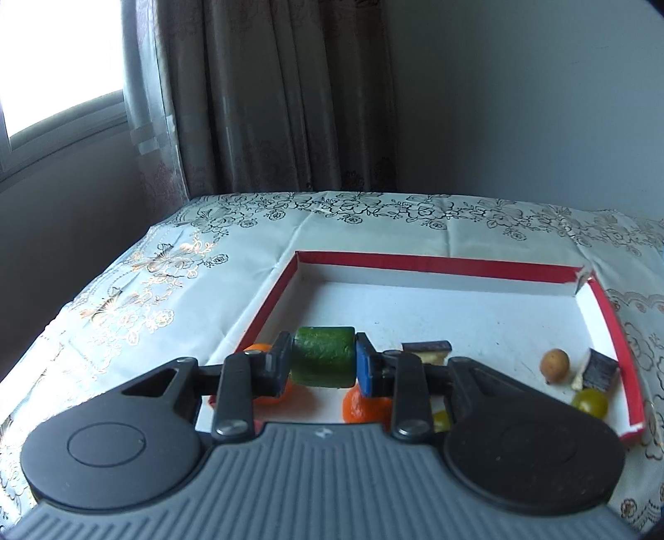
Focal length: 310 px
In this image, the depth of the red tray at (436,263) is roughly 0.286 m.
Measured from the camera, the spot at pixel (137,299) is 0.334 m away.
Measured from the camera, the spot at pixel (133,353) is 0.259 m away.
The green cucumber chunk at (323,362) appears at a camera distance of 0.119 m.
Measured from the camera, the farther of the spot at pixel (558,246) and the spot at pixel (318,313) is the spot at pixel (558,246).
